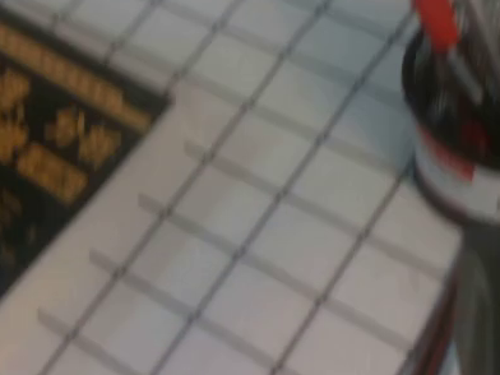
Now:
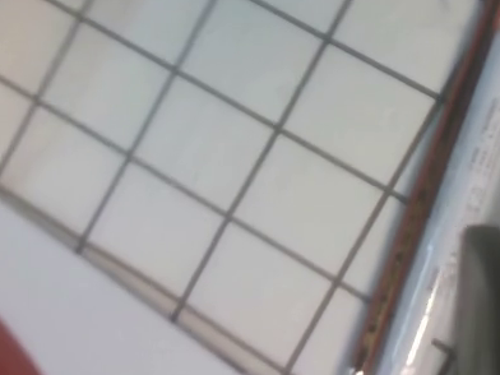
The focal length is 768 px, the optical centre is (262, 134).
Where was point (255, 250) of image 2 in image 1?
out of view
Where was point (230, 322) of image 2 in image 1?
out of view
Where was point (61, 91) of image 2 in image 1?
[94, 329]
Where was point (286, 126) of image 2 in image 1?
[285, 365]
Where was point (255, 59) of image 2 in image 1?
[261, 306]
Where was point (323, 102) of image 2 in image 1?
[318, 347]
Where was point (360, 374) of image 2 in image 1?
out of view
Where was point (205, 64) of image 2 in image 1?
[219, 308]
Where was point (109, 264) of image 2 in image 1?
out of view
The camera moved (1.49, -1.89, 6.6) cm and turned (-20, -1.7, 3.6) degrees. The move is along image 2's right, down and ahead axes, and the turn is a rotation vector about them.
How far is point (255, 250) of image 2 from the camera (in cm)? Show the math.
Match in image 1: out of view, so can't triangulate
Depth by eye ≈ 30.8 cm
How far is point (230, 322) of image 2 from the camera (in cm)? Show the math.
Match in image 1: out of view, so can't triangulate
Depth by eye ≈ 30.7 cm
